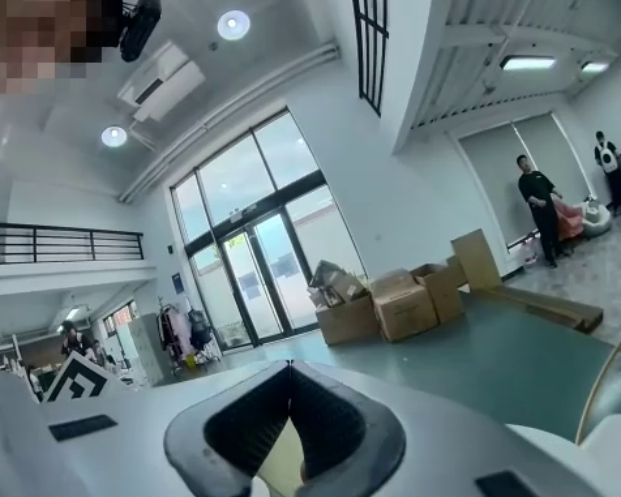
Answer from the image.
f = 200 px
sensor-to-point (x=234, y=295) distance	371 centimeters
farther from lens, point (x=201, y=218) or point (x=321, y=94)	point (x=201, y=218)
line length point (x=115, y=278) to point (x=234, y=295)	262 centimeters
